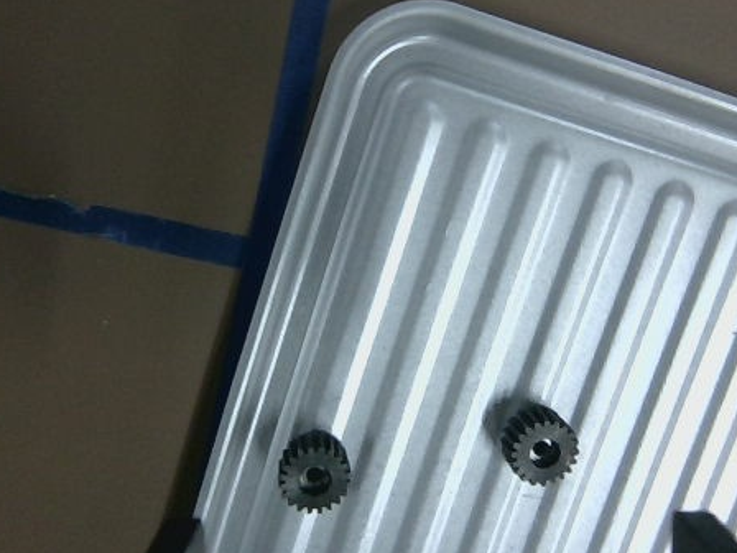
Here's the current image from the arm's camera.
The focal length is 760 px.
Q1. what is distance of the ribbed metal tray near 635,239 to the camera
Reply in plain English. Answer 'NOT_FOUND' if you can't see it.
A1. Seen from the camera, the ribbed metal tray near 635,239 lies at a depth of 0.227 m.

